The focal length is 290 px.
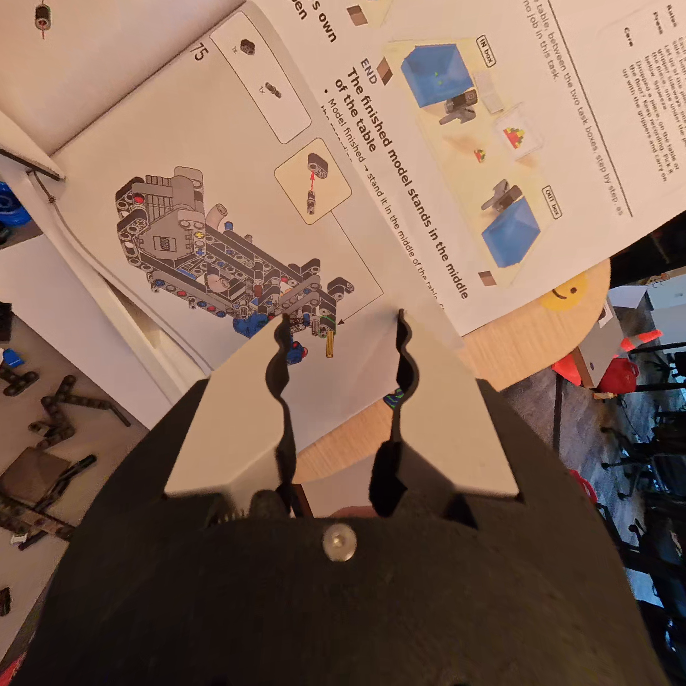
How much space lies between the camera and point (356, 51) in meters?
0.125

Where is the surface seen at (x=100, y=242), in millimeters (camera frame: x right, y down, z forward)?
(-111, -46, 131)

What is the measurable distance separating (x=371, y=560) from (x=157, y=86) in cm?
17.9

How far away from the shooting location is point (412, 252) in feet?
0.455

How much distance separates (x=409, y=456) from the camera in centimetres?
7.0

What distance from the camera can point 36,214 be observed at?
130 millimetres

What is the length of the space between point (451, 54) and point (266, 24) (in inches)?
3.11

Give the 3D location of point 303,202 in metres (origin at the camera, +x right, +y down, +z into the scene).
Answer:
(-0.018, -0.064, 0.132)

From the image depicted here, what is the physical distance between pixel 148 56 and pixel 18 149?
0.063 metres

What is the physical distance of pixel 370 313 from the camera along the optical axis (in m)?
0.143

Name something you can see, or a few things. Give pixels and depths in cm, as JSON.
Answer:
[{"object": "round wooden table", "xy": [520, 352], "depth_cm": 15.2}, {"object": "printed sheet", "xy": [501, 122], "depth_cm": 13.0}, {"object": "booklet page", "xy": [208, 237], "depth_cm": 13.4}]

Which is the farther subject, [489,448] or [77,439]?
[77,439]

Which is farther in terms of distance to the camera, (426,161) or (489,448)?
(426,161)

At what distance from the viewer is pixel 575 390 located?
2805mm

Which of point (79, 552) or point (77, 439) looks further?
point (77, 439)

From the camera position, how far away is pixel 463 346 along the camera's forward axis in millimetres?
150

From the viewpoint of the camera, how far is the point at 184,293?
13.9cm

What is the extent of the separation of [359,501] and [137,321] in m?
0.362
